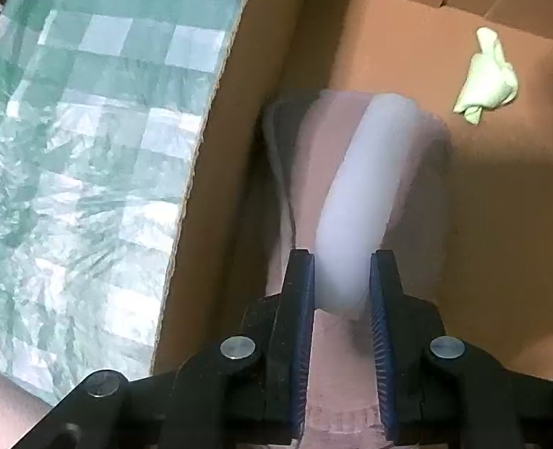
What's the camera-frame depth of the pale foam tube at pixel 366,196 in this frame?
0.132 m
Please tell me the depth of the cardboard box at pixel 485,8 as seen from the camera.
0.246 m
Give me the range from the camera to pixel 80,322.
0.268 m
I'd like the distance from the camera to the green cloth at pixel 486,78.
0.231 m
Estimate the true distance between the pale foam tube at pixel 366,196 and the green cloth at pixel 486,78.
0.158 m
